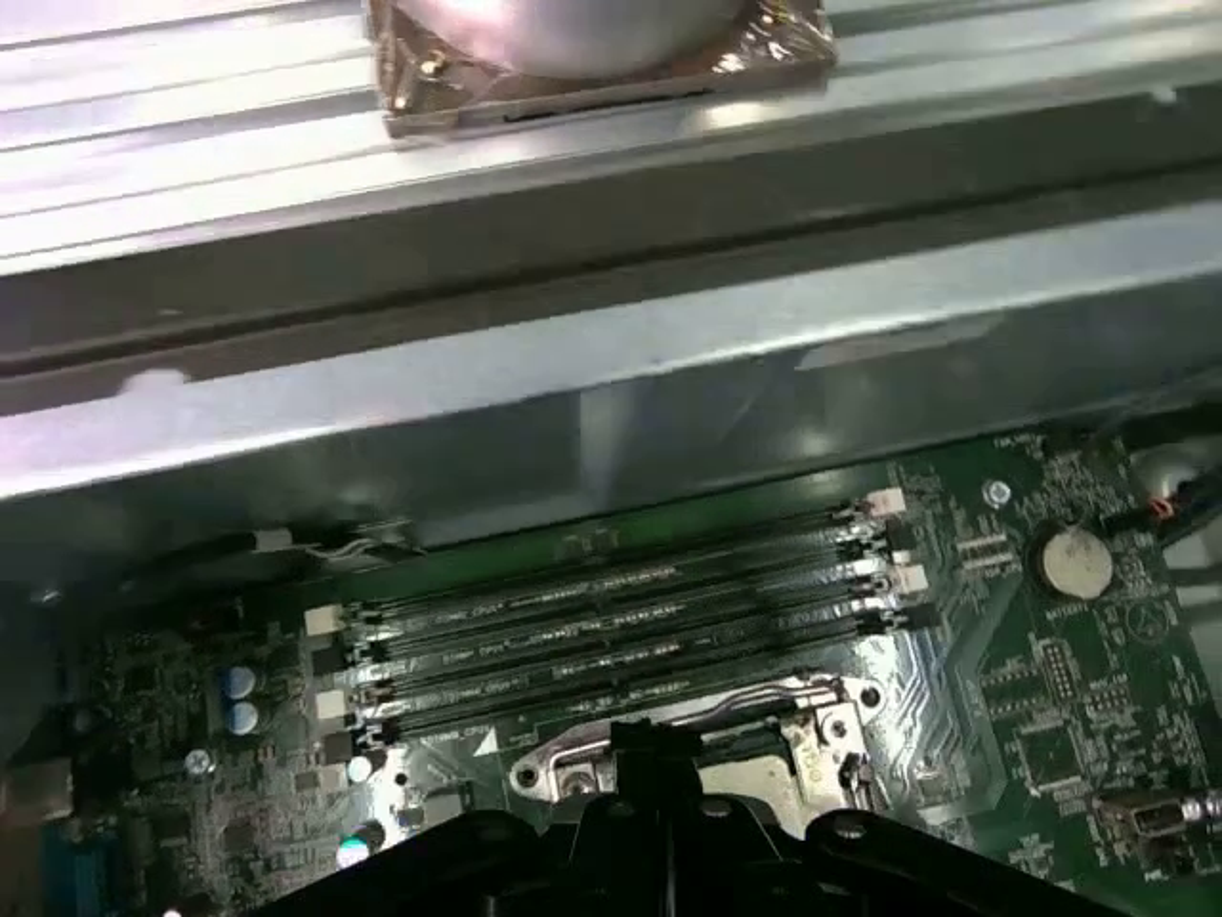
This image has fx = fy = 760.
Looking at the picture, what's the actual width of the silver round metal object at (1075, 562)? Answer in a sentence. The silver round metal object at (1075, 562) is approximately 21 millimetres in width.
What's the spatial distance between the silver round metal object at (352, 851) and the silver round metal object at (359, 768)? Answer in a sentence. In the real scene, the silver round metal object at (352, 851) and the silver round metal object at (359, 768) are separated by 20 millimetres, point to point.
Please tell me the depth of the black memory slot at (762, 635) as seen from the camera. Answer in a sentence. The camera is separated from the black memory slot at (762, 635) by 208 millimetres.
